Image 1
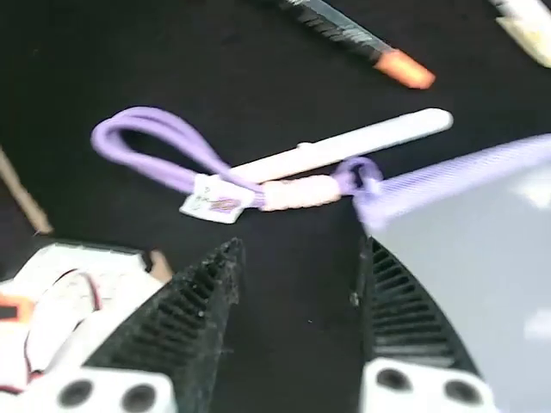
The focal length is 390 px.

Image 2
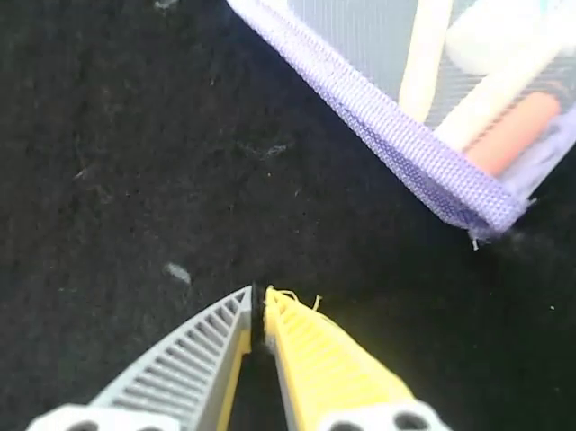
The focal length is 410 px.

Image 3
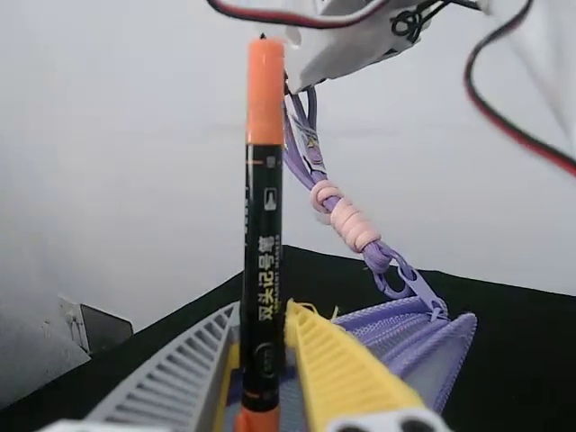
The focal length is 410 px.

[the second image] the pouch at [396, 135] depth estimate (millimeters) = 131
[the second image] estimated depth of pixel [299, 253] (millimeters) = 146
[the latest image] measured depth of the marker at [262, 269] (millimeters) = 120
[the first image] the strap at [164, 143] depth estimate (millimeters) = 209
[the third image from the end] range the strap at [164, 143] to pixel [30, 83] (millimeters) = 70
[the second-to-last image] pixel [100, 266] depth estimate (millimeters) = 144
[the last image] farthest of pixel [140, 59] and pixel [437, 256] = pixel [140, 59]
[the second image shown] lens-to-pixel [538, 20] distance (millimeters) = 150
